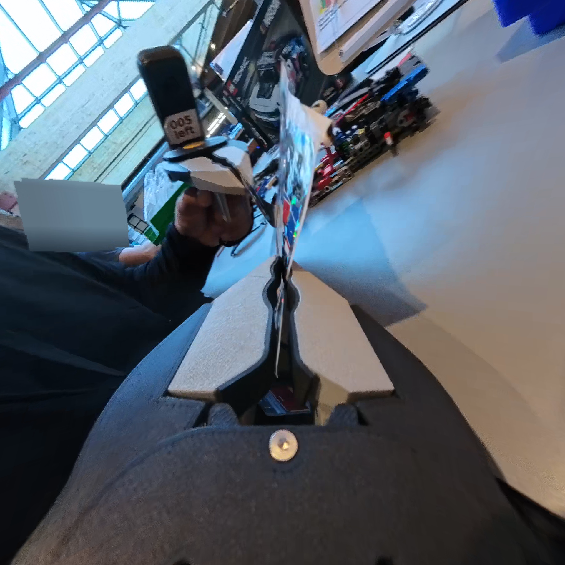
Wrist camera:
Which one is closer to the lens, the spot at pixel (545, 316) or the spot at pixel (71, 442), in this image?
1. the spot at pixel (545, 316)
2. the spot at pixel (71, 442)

1.

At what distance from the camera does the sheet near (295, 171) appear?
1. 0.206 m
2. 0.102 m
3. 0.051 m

2.

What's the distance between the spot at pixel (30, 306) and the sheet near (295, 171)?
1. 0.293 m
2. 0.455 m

1.

